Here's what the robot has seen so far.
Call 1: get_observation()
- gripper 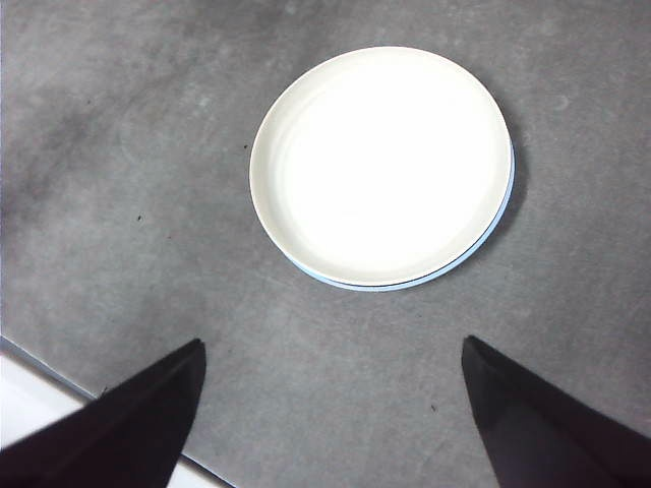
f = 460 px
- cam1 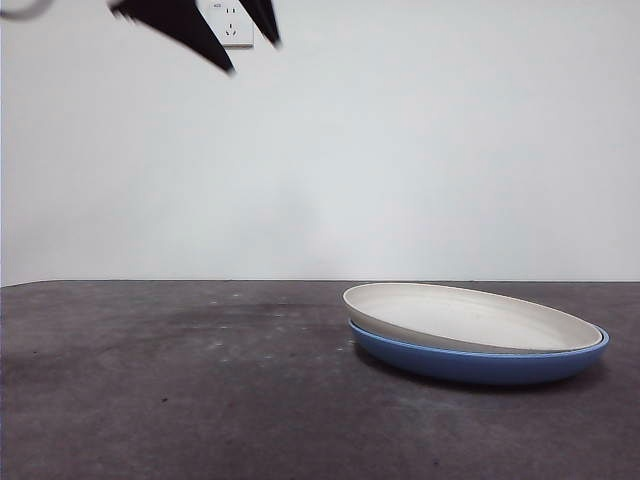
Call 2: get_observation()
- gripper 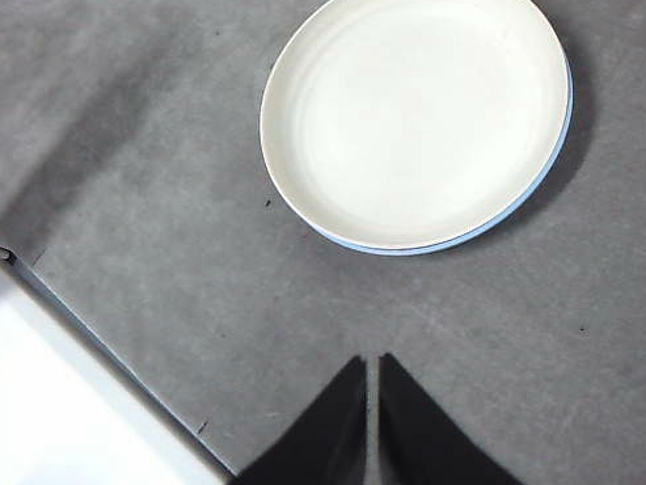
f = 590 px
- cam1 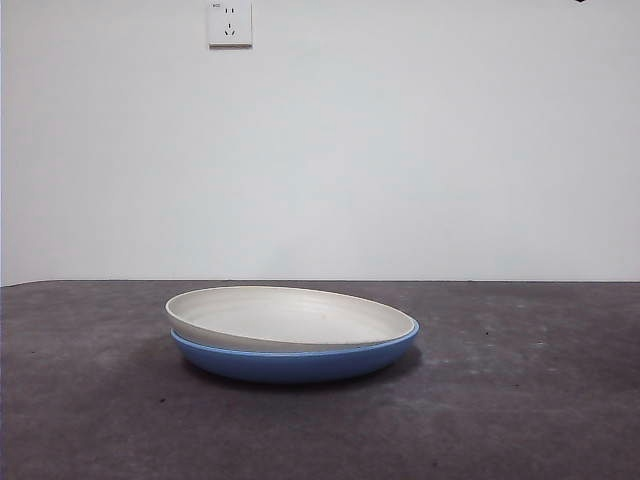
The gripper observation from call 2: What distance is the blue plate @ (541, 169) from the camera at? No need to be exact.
about 33 cm
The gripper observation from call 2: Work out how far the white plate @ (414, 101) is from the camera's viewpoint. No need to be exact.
about 40 cm
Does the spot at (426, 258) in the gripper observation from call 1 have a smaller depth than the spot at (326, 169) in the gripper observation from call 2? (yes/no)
yes
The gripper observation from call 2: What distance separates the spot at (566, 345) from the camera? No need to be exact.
about 32 cm
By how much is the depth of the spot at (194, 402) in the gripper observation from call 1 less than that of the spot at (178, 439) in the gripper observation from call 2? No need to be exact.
28 cm
